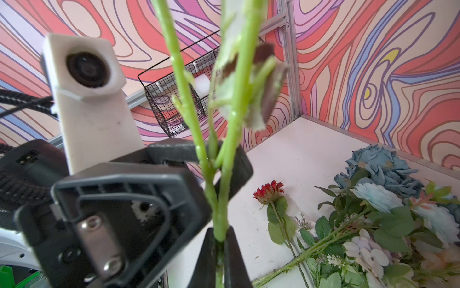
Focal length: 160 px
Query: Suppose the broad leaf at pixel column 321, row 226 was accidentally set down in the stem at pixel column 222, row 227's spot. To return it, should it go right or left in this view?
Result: Right
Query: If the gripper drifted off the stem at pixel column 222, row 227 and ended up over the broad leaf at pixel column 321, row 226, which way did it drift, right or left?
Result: Right
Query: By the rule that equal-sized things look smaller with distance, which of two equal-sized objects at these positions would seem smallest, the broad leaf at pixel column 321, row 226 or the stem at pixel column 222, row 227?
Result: The broad leaf
